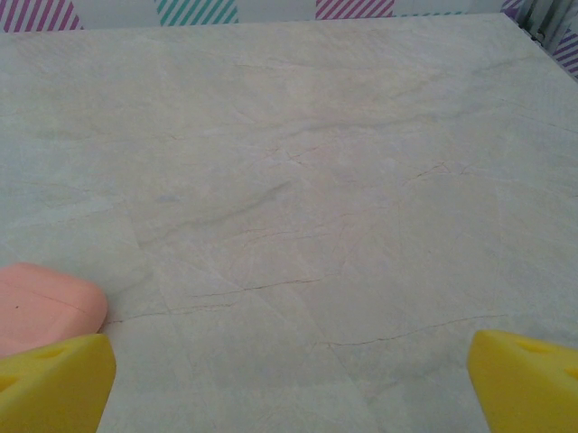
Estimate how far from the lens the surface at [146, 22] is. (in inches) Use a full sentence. The surface at [146, 22] lies at roughly 15.6in from the camera.
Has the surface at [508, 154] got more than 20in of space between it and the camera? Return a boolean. false
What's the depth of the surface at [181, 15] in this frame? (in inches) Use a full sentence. The surface at [181, 15] lies at roughly 15.5in from the camera.
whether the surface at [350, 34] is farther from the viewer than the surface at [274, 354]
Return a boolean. true
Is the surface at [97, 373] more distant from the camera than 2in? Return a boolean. true
